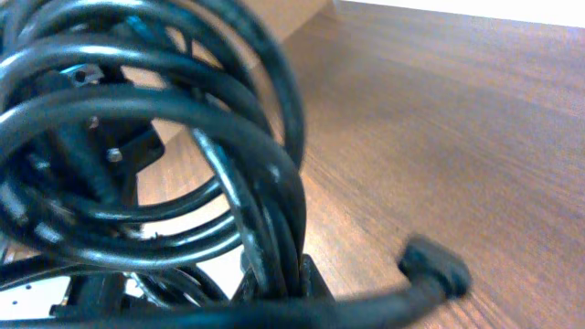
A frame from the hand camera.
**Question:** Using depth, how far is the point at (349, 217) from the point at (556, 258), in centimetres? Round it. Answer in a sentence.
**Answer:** The actual distance between the point at (349, 217) and the point at (556, 258) is close to 22 centimeters.

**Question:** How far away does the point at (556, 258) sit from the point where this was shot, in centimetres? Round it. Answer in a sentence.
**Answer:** Along the camera's viewing axis, the point at (556, 258) is 28 centimeters out.

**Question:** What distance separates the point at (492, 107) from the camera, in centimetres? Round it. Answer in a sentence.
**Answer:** The point at (492, 107) appears at a camera distance of 41 centimeters.

